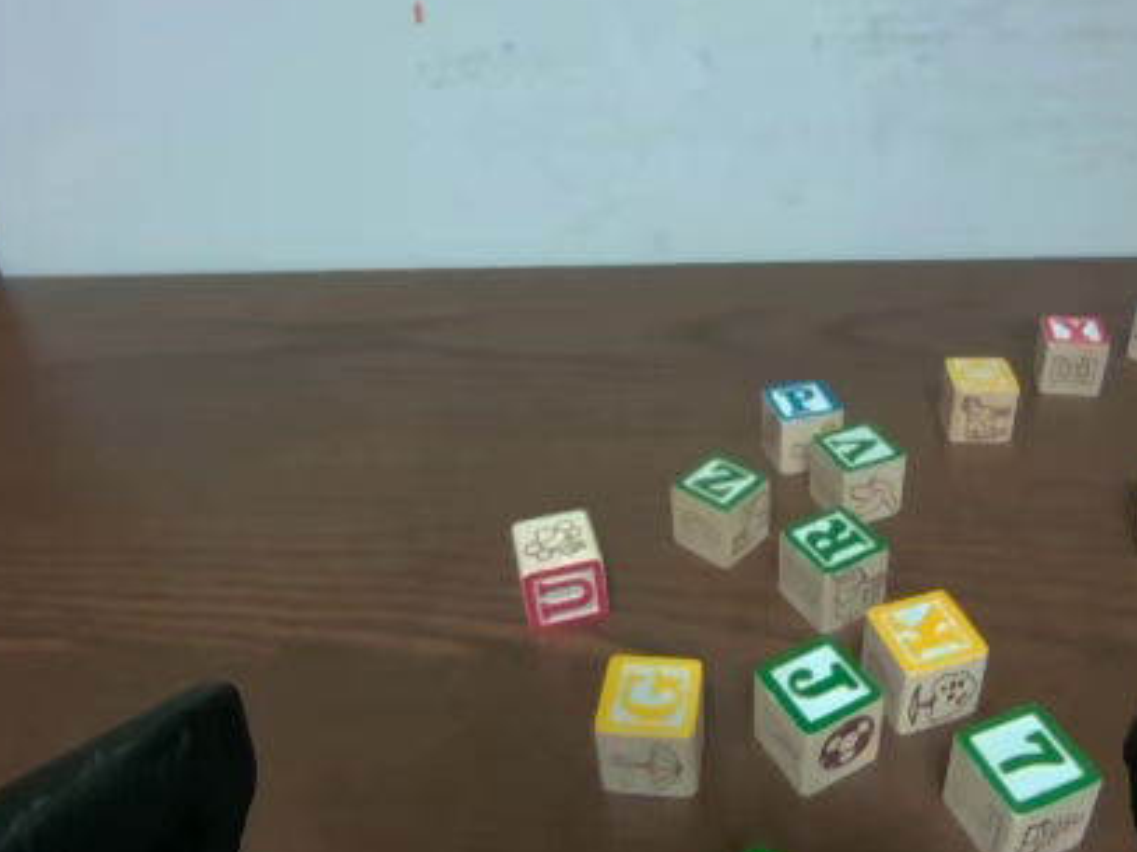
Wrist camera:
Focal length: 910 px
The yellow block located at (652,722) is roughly 3 cm across.
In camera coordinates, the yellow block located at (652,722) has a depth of 27 cm.
